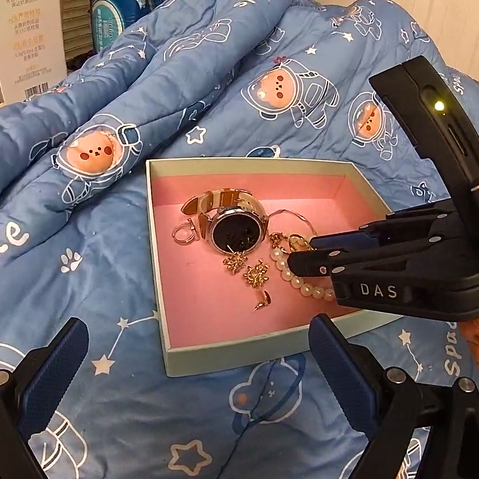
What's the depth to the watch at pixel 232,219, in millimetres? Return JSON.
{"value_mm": 200}
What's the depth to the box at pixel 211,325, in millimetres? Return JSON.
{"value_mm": 179}
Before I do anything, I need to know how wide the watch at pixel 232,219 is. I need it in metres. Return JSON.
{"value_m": 0.070}
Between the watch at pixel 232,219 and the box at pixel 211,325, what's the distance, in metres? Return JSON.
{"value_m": 0.075}
